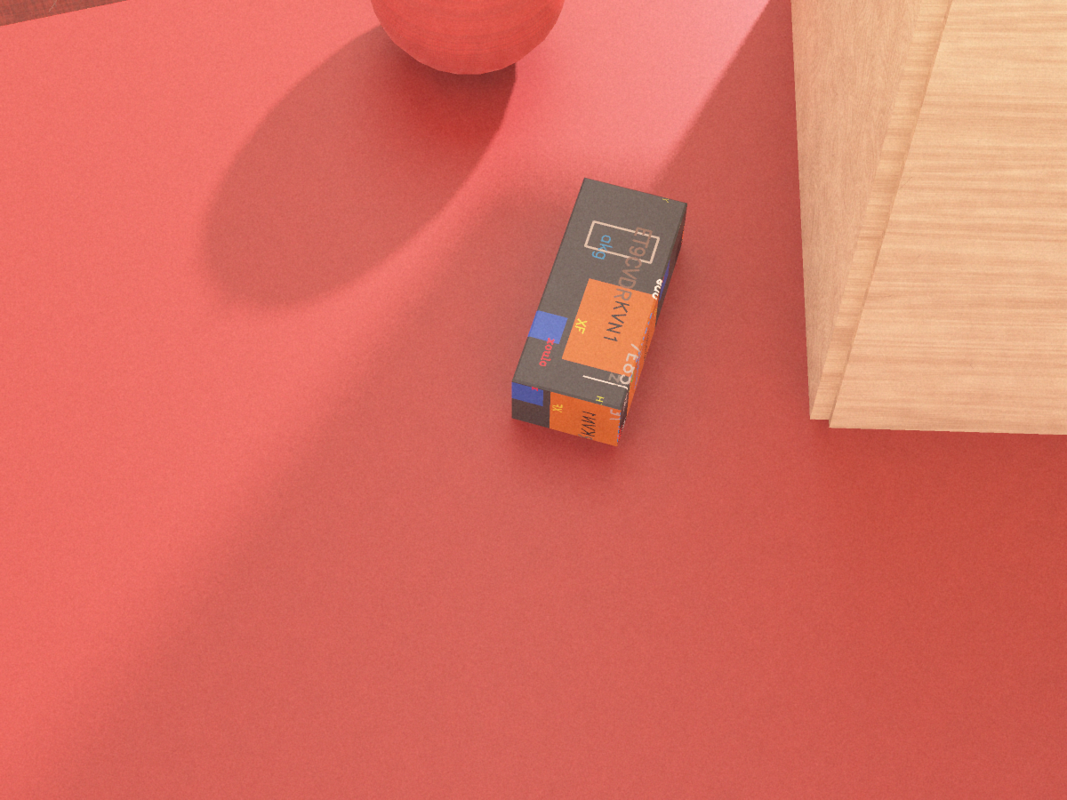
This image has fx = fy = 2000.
Q1. Let me know the depth of the box at 598,312.
[A] 124 centimeters [B] 75 centimeters [C] 28 centimeters [D] 46 centimeters
A1. B

Q2. How far is pixel 212,762 to the box at 598,312?
[A] 22 centimeters [B] 33 centimeters
A2. A

Q3. Measure how far pixel 1060,372 and pixel 1061,230 are from each other.
[A] 5 centimeters [B] 9 centimeters
A3. B

Q4. Depth of pixel 846,270 from the viewer?
[A] 147 centimeters [B] 69 centimeters
A4. B

Q5. Tell me the distance between the camera and pixel 212,762.
[A] 33 centimeters [B] 70 centimeters
A5. B

Q6. Give an estimate of the distance between pixel 312,647 and pixel 20,797.
[A] 17 centimeters [B] 11 centimeters [C] 5 centimeters [D] 7 centimeters
A6. B

Q7. Estimate depth: pixel 280,384.
[A] 208 centimeters [B] 341 centimeters [C] 127 centimeters [D] 77 centimeters
A7. D

